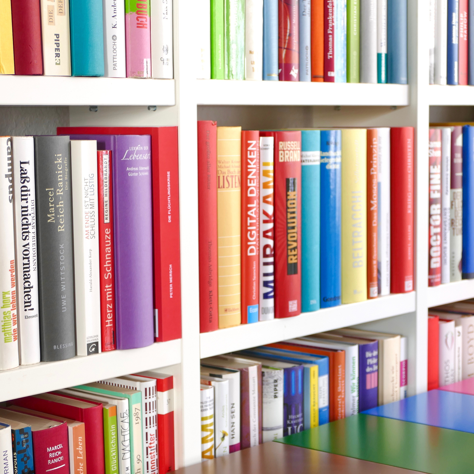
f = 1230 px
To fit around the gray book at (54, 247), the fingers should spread 0.03 metres.
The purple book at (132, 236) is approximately 0.04 metres in width.
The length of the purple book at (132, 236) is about 0.22 metres.
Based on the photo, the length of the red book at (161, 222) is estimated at 0.22 metres.
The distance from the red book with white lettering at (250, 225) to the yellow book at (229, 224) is 0.03 metres.
